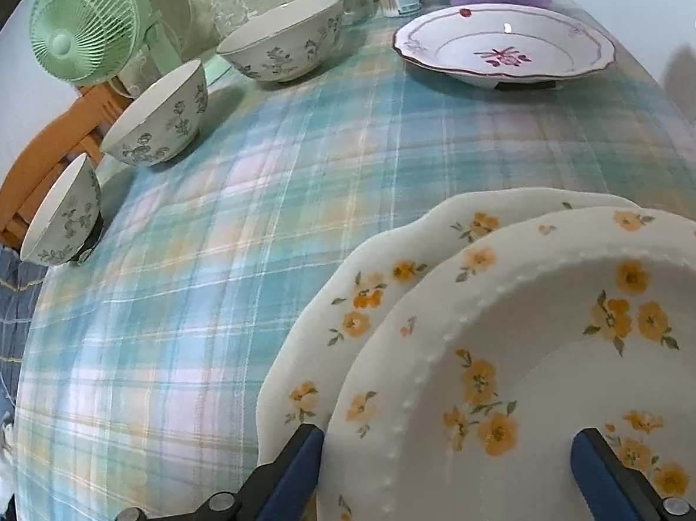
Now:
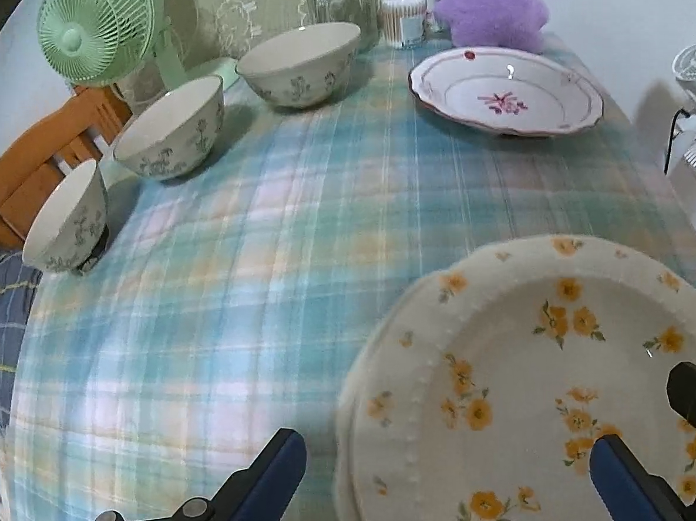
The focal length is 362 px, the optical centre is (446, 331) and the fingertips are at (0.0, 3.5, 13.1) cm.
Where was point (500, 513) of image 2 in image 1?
out of view
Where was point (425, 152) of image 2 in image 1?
[410, 110]
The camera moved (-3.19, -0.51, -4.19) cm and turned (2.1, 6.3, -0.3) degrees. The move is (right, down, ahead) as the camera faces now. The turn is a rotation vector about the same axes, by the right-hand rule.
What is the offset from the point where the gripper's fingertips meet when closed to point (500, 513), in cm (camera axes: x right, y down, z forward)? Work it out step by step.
Same point in image 1: out of view, so can't triangulate
Estimated depth ≈ 15.5 cm
Right of the camera ≈ 2.6 cm
Down from the camera ≈ 8.7 cm
Offset = (right, down, depth) − fingertips = (2.6, 8.7, 15.5) − (0.0, 3.5, 13.1) = (2.6, 5.2, 2.4) cm
Between the fingers? no
